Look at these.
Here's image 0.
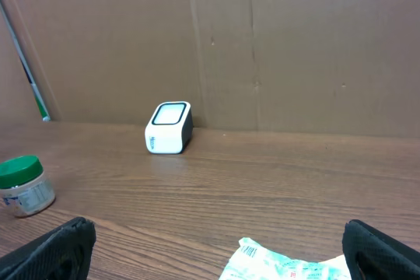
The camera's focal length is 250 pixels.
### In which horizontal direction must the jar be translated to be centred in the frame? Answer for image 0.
right

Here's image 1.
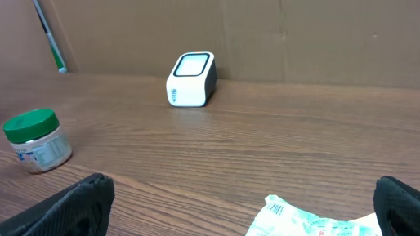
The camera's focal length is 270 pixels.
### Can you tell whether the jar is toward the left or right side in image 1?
left

